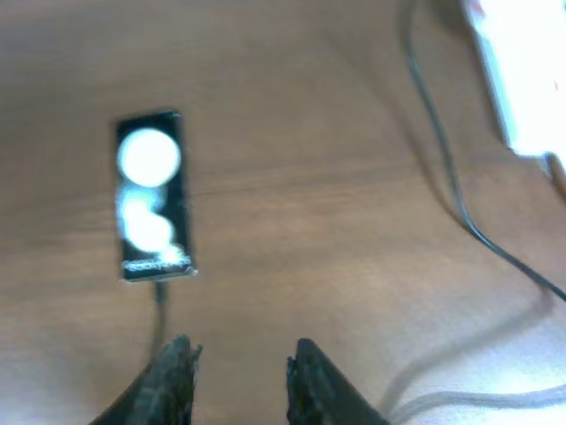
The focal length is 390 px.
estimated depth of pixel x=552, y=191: 352 millimetres
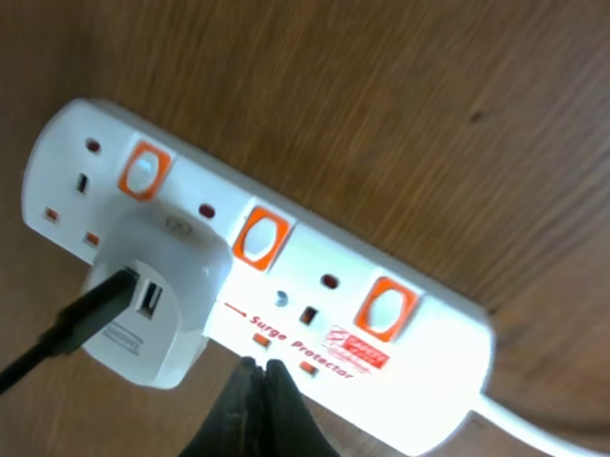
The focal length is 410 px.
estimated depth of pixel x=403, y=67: 155 millimetres
